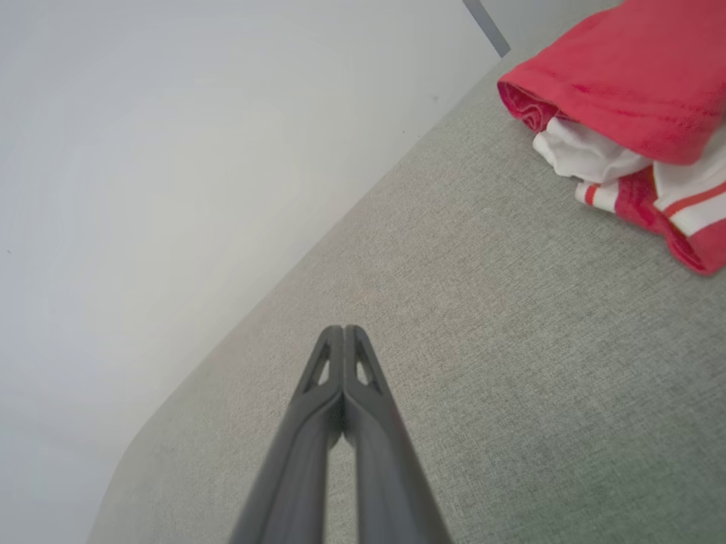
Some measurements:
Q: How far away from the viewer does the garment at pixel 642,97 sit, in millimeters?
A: 159 mm, roughly.
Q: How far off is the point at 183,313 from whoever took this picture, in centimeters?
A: The camera is 74.8 cm from the point at 183,313.
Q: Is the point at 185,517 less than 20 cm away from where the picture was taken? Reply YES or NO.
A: NO.
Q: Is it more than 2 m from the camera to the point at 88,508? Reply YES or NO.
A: NO.
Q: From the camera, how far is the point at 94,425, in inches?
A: 35.9 in, roughly.
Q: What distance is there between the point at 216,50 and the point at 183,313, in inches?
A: About 19.5 in apart.
